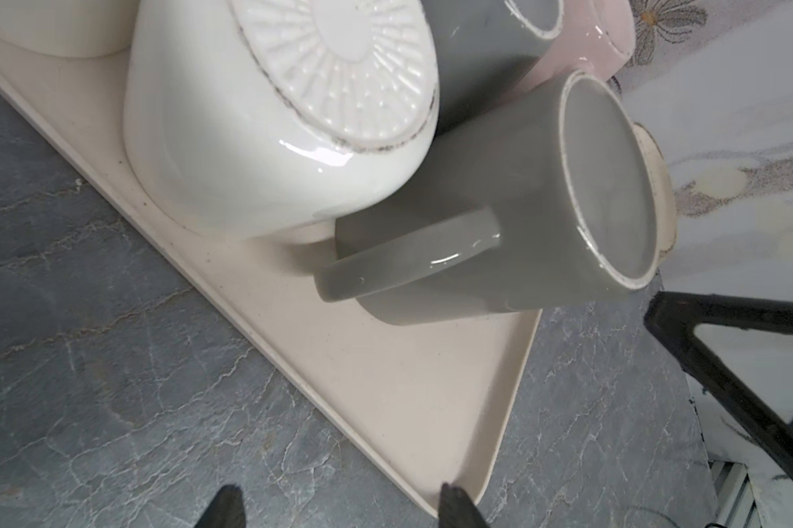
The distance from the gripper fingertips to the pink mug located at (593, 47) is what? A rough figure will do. 21 centimeters
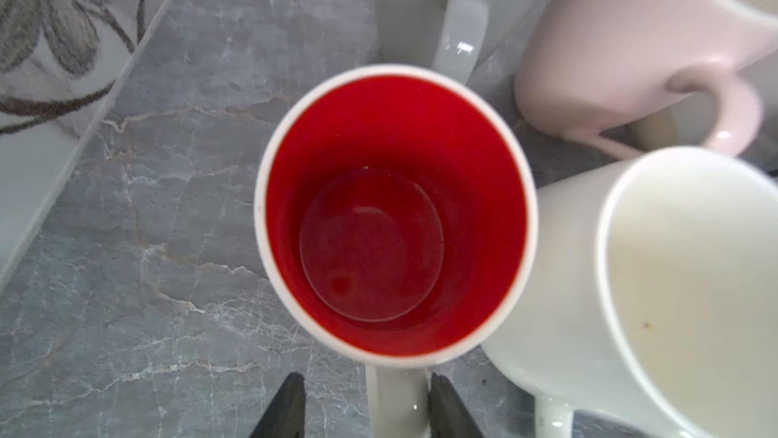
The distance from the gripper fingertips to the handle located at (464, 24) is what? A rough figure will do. 11 centimeters
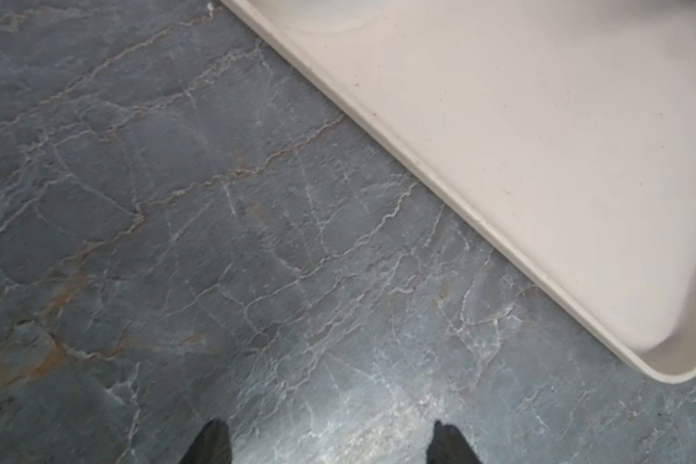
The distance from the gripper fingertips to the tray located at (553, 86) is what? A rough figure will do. 15 centimeters
